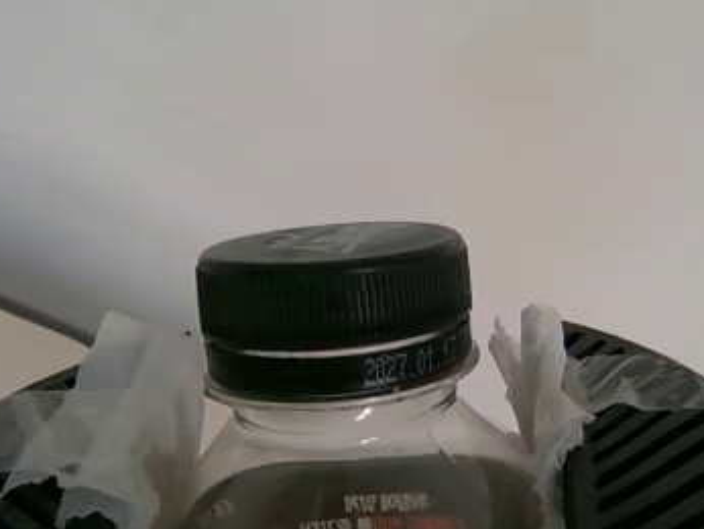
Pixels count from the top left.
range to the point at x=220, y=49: 42.1 cm
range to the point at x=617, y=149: 45.5 cm
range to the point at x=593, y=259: 52.2 cm
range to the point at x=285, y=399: 10.0 cm
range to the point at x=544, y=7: 39.5 cm
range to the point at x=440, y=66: 42.2 cm
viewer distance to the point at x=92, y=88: 43.9 cm
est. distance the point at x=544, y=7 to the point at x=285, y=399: 34.4 cm
